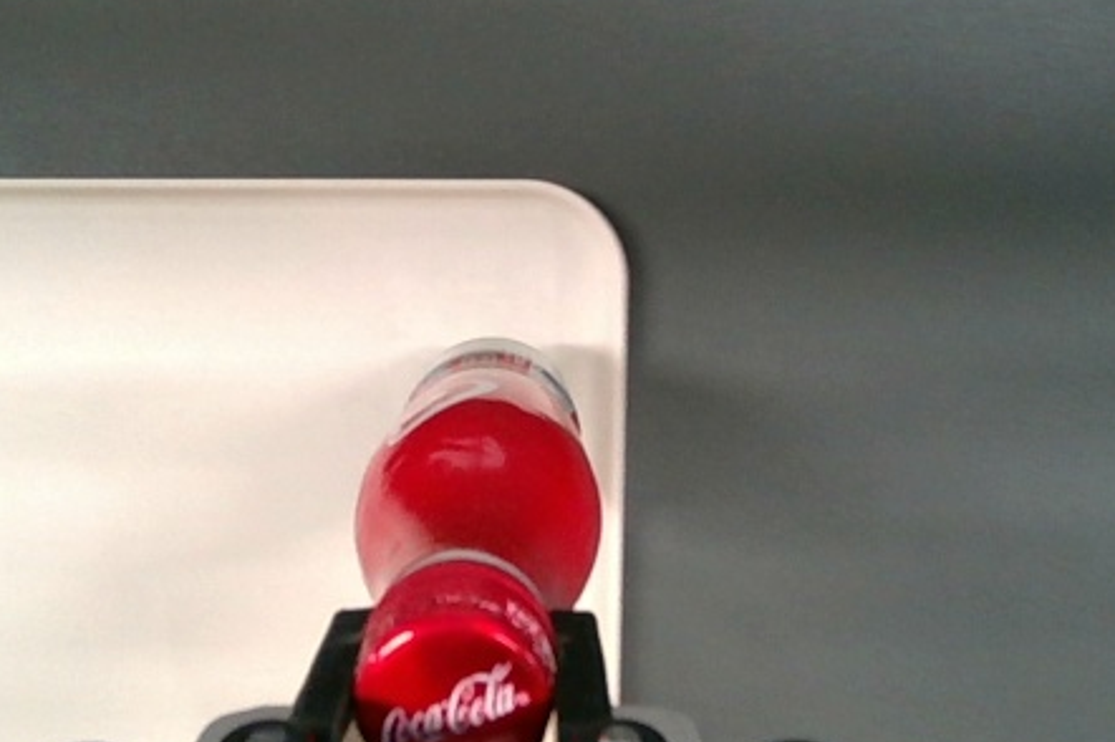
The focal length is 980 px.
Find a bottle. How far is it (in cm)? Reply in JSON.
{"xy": [478, 506], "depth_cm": 16.7}
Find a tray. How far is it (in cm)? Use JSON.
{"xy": [34, 437], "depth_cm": 34.9}
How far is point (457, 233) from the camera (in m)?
0.337
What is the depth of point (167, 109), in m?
0.340
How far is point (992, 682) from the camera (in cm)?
33.9
